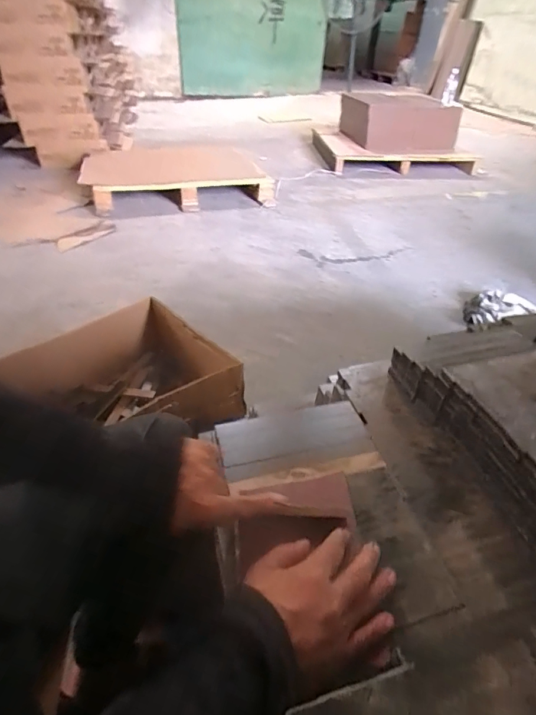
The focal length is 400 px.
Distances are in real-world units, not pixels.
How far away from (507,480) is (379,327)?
117.1cm

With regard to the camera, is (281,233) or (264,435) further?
(281,233)

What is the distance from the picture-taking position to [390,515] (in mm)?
399

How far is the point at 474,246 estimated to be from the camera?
85.46 inches

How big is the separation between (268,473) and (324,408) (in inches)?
4.99

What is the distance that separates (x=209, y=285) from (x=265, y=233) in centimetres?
55.8

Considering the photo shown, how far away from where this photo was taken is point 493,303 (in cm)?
161.5

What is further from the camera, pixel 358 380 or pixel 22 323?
pixel 22 323

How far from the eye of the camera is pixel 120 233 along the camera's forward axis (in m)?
2.099

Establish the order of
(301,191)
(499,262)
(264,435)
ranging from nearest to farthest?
(264,435) < (499,262) < (301,191)

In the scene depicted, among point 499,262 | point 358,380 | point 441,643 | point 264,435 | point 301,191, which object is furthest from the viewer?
point 301,191

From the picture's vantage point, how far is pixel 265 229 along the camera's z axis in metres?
2.153

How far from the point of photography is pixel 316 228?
7.547 ft

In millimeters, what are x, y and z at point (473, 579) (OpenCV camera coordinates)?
(180, 195, 352)

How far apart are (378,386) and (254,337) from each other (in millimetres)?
953

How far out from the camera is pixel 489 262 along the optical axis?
1.975 meters

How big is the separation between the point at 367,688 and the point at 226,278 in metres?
1.635

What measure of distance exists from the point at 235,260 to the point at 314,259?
0.390 m

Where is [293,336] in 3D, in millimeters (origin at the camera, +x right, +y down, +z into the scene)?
(93, -78, 1487)

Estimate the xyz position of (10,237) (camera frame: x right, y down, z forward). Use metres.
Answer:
(-1.372, -0.638, 2.139)

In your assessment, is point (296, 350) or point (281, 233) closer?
point (296, 350)

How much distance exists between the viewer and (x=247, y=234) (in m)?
2.076

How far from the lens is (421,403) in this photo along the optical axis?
500 mm
